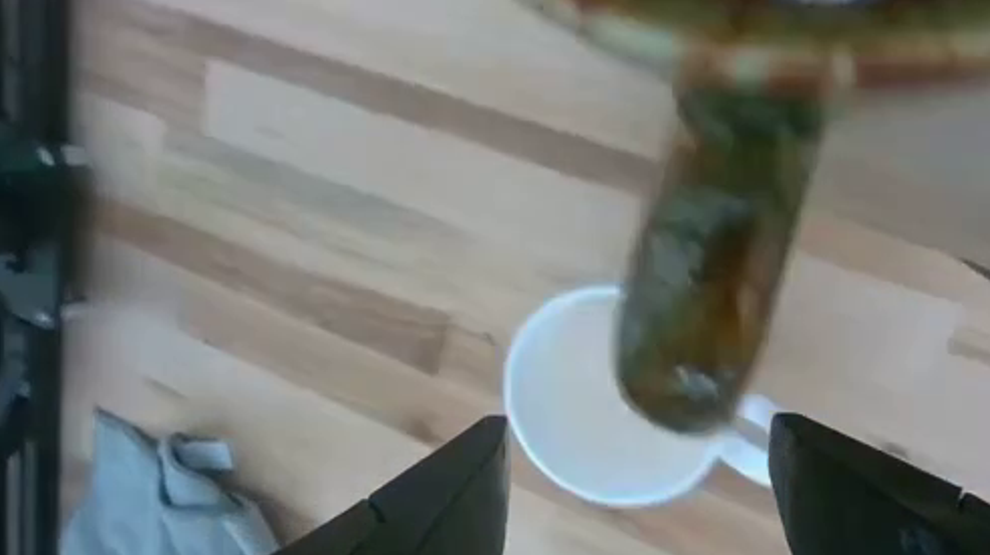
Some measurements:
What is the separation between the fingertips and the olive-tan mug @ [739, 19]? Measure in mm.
71 millimeters.
